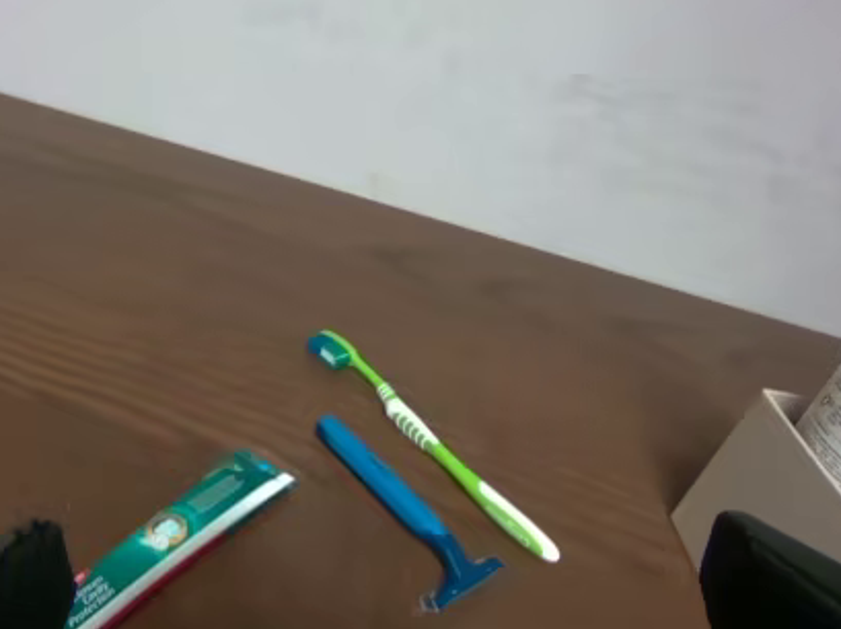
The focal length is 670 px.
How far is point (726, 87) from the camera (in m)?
0.522
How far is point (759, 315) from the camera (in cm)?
61.6
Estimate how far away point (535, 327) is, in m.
0.497
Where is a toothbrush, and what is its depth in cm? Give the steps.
Location: (327, 344)
Edges: (316, 335), (558, 558)
Size in the image = √((558 − 316)² + (558 − 335)²) = 329 px
True size ≈ 18.1 cm
Distance from the camera = focal length × true size ÷ size in the image = 670 × 18.1 ÷ 329 = 36.9 cm
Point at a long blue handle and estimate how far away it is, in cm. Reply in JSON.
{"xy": [346, 445], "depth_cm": 33.2}
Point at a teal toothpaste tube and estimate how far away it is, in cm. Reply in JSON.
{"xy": [245, 484], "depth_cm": 29.5}
